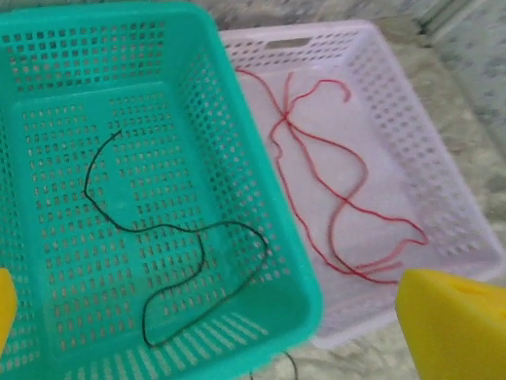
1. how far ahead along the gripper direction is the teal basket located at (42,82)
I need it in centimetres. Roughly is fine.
34 centimeters
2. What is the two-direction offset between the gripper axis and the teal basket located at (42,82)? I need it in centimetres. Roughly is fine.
Left: 18 centimeters and down: 5 centimeters
